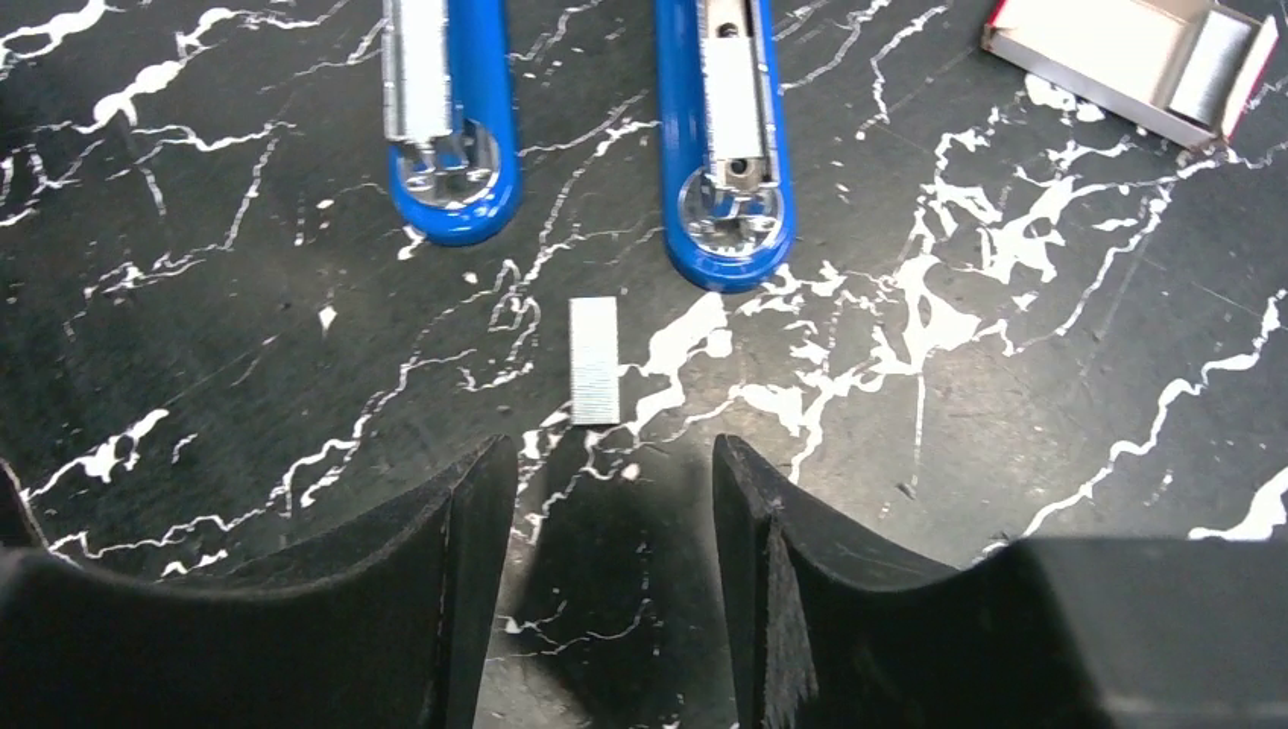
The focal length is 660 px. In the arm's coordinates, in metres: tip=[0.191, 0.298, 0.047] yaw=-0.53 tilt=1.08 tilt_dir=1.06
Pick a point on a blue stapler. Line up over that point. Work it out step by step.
Blue stapler: at (448, 117)
Where the gripper would land: (619, 459)
Gap right in the image: about -0.041 m
Gap up in the image: about 0.084 m
Image right, in the arm's axes = (cos(yaw), sin(yaw)) = (cos(-0.53), sin(-0.53)) = (0.863, -0.506)
Image up, in the arm's axes = (-sin(yaw), cos(yaw)) = (0.506, 0.863)
Move = gap right * image right + gap up * image up = -0.041 * (0.863, -0.506) + 0.084 * (0.506, 0.863) = (0.007, 0.093) m
New position = tip + move = (0.191, 0.298) + (0.007, 0.093) = (0.198, 0.391) m
Distance to move = sqrt(0.007^2 + 0.093^2) = 0.093 m
Lined up already (within 0.02 m)? 0.093 >= 0.02, so no
